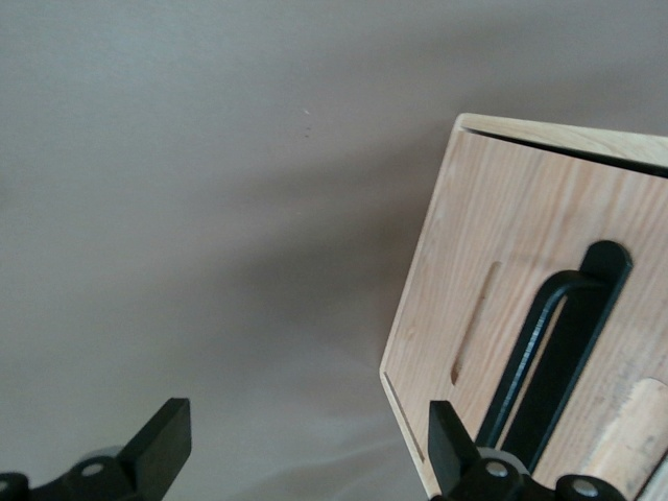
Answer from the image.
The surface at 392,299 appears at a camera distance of 0.496 meters.
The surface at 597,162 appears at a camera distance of 0.250 meters.
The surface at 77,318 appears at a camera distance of 0.428 meters.
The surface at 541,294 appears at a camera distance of 0.224 meters.
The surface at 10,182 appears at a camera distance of 0.368 meters.
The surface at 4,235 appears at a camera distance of 0.384 meters.
